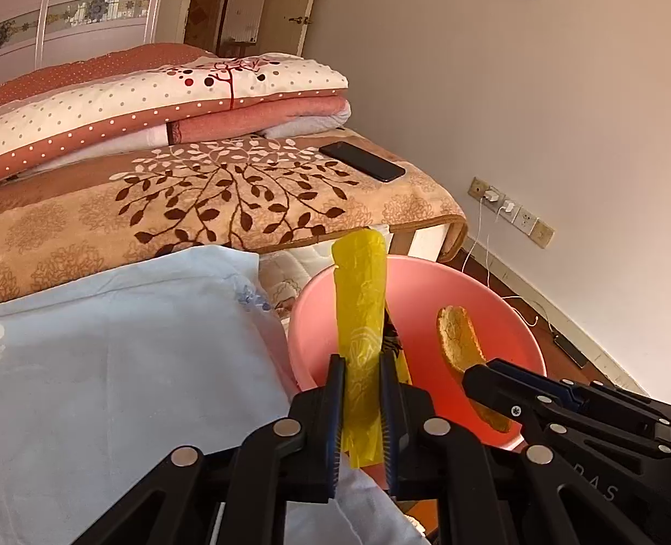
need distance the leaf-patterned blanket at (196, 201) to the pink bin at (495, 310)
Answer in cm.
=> Roughly 37.6 cm.
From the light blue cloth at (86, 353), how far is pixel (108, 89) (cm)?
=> 42.8 cm
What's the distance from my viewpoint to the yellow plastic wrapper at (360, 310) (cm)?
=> Somewhere near 12.3 cm.
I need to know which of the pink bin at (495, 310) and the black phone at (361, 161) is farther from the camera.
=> That would be the black phone.
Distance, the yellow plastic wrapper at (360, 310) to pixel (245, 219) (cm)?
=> Around 32.1 cm.
